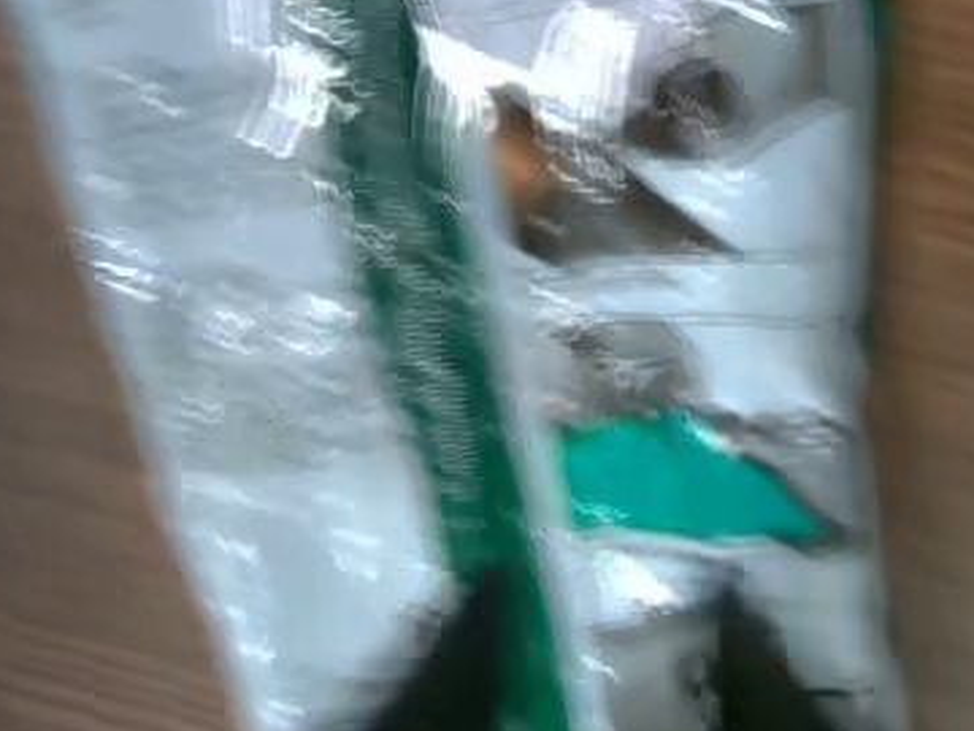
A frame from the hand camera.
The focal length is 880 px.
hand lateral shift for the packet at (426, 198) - left 3.1 cm
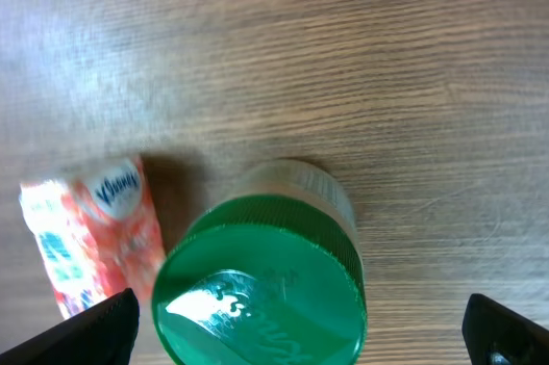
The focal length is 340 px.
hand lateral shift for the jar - left 1.1 cm
